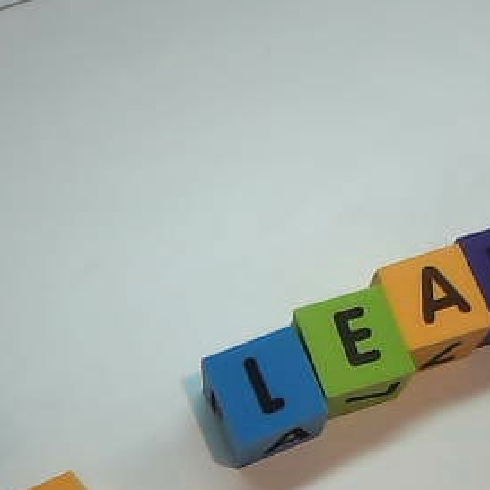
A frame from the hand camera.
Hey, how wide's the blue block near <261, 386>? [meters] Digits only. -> 0.053
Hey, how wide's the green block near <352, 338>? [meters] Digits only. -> 0.048
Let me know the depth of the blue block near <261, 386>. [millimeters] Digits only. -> 404
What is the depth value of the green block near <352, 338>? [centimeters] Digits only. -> 41.6
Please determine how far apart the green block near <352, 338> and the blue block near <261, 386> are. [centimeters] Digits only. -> 5.4
